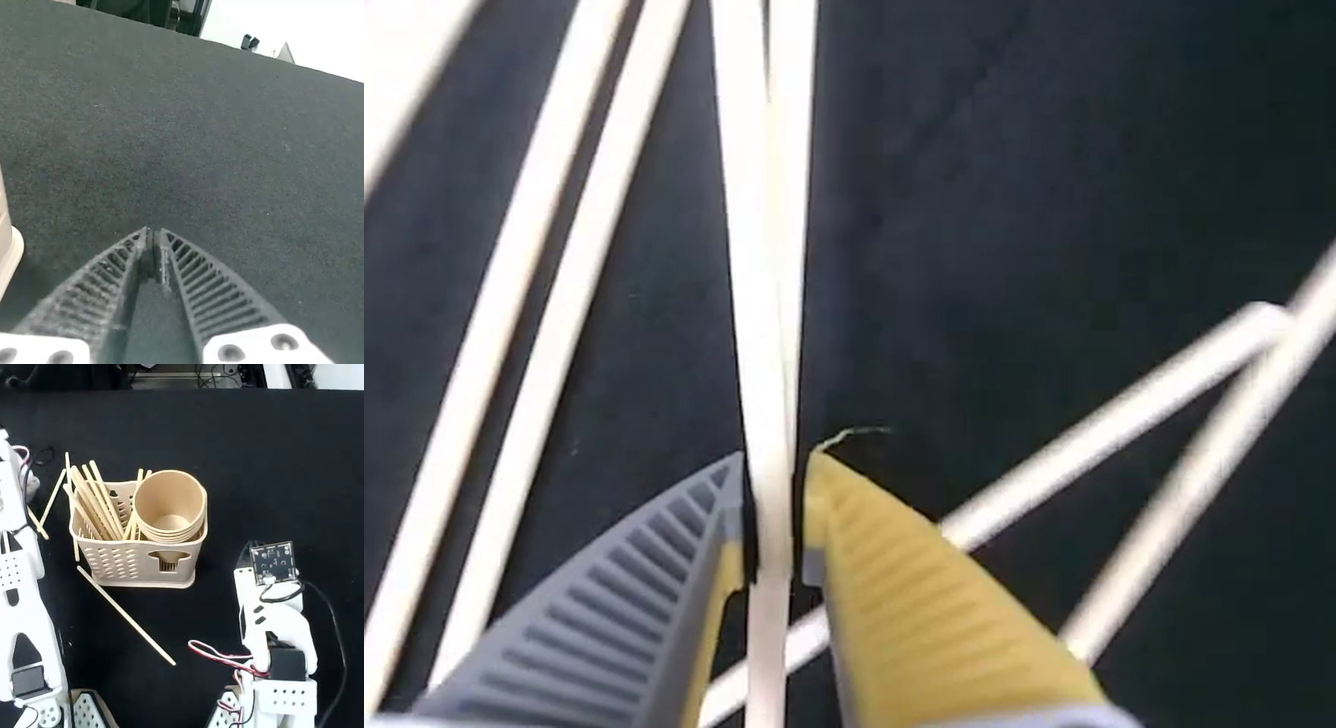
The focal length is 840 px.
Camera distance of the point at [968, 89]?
around 119 millimeters

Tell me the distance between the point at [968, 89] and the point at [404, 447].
around 100 millimeters

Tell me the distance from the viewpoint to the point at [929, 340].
around 130 millimeters

